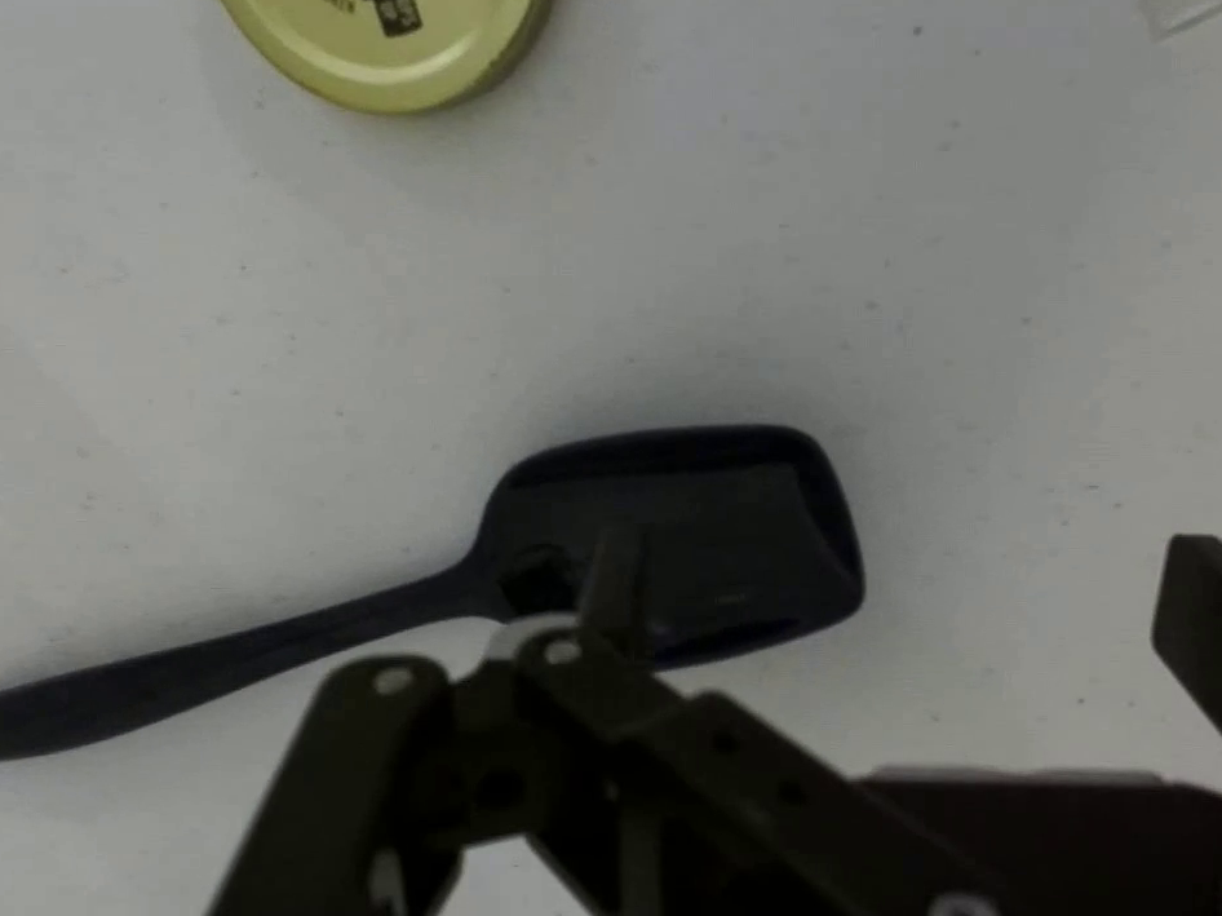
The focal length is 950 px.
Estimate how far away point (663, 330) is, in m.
0.21
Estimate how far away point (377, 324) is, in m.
0.21
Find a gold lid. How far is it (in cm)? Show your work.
Location: (395, 48)
Endpoints: (257, 49), (526, 49)
Apparent size = 526 - 257 = 269 px
Physical size ≈ 5.3 cm
Distance = focal length · physical size / apparent size = 950 · 5.3 / 269 = 18.7 cm
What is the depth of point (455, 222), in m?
0.21
